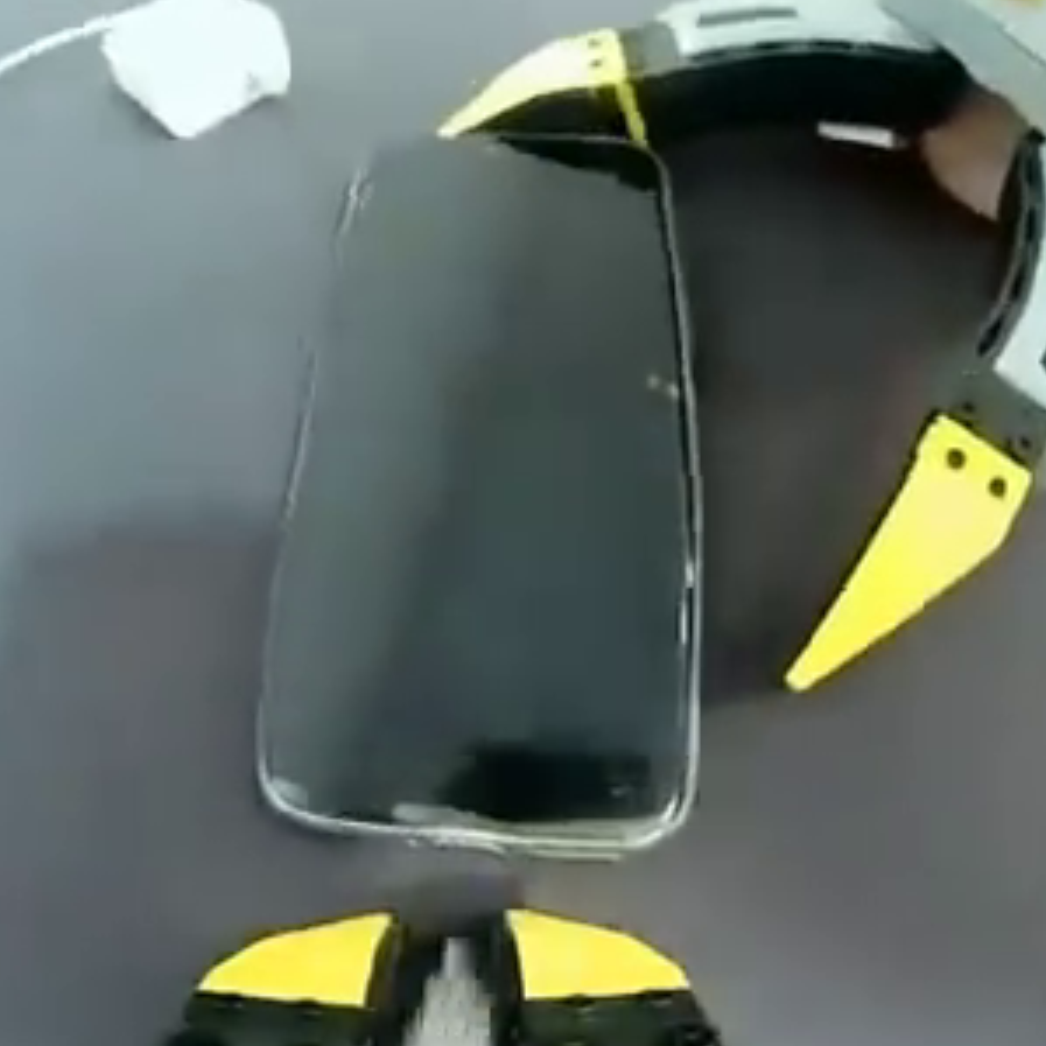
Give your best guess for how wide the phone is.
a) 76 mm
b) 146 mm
a
